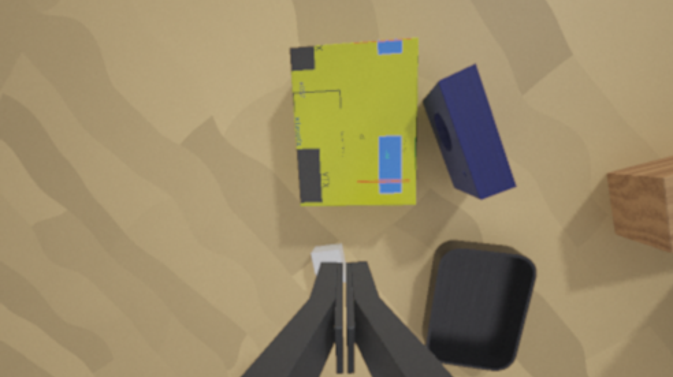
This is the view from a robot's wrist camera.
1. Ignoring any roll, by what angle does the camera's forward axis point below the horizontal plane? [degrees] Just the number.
79
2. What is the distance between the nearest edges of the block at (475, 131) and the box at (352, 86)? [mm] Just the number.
8
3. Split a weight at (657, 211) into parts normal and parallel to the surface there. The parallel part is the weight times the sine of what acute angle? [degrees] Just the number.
90
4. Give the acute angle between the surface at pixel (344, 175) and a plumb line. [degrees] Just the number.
90
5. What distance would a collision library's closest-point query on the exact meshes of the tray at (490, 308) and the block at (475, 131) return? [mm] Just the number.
42
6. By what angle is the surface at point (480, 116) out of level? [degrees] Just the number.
0
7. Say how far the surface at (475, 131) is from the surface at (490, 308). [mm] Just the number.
152
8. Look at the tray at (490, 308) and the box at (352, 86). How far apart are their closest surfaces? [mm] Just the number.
47
